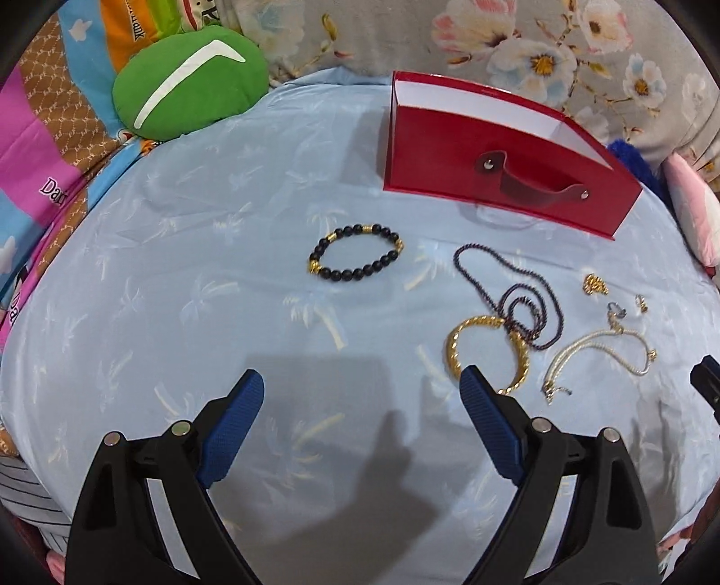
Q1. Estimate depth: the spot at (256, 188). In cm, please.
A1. 27.2

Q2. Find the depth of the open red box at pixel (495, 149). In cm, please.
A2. 21.4

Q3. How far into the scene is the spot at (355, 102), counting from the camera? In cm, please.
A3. 43.9

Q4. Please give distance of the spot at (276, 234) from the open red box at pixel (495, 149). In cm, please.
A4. 21.8

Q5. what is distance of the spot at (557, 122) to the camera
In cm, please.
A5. 33.7

